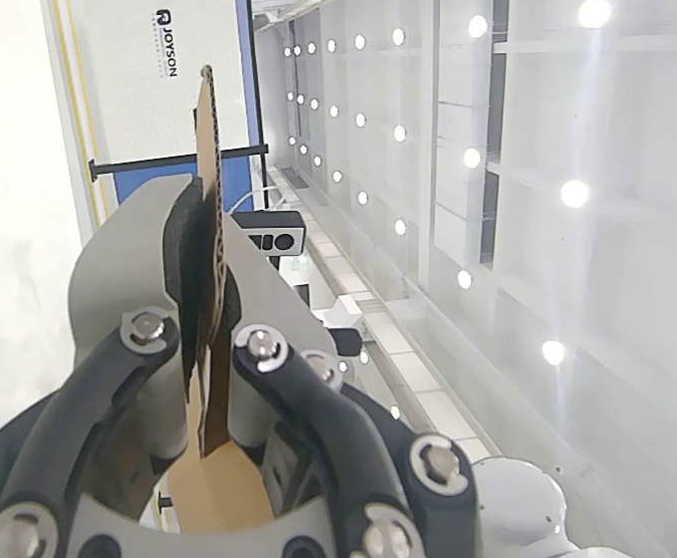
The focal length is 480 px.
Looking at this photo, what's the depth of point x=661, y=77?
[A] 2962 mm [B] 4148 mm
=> [B]
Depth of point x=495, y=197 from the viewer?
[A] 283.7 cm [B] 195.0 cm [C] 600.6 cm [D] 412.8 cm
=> [C]
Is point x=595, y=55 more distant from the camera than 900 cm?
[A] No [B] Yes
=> [A]
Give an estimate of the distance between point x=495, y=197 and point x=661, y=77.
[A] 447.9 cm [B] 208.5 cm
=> [B]
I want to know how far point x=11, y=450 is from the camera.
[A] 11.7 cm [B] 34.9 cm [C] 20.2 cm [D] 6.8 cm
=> [D]
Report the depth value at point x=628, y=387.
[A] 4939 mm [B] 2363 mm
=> [A]
